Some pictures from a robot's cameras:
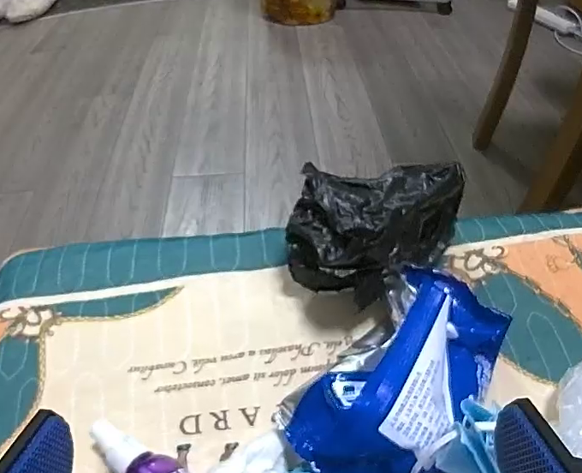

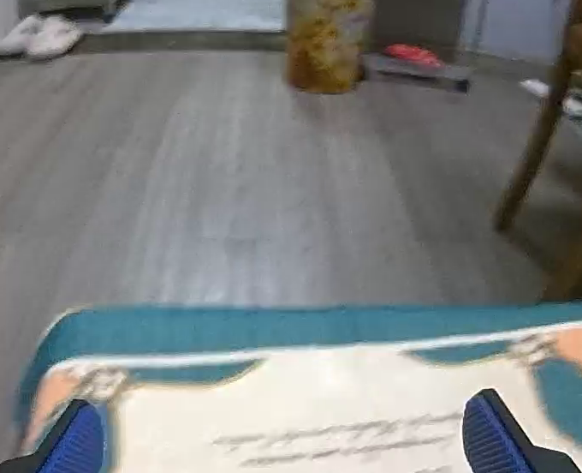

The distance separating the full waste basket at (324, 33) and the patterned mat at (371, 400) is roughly 41.9 in.
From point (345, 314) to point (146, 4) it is 80.8 in.
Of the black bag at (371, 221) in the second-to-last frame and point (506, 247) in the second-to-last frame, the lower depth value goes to the black bag at (371, 221) in the second-to-last frame.
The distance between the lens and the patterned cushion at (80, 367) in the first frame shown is 12.2 in.
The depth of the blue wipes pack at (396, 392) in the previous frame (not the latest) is 9.2 in.
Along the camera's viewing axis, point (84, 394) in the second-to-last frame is 11.7 in out.
